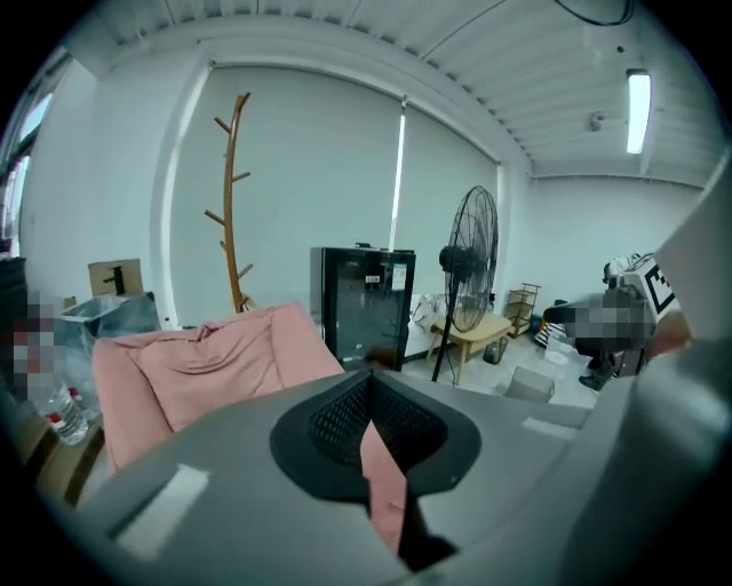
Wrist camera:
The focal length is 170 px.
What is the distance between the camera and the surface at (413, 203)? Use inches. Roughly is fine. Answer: Roughly 57 inches.
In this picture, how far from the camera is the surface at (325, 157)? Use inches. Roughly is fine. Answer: Roughly 41 inches.
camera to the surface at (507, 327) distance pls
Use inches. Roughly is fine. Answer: Roughly 58 inches.
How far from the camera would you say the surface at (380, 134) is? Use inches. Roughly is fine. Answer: Roughly 45 inches.
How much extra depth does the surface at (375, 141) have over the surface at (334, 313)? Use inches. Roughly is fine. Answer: Roughly 22 inches.
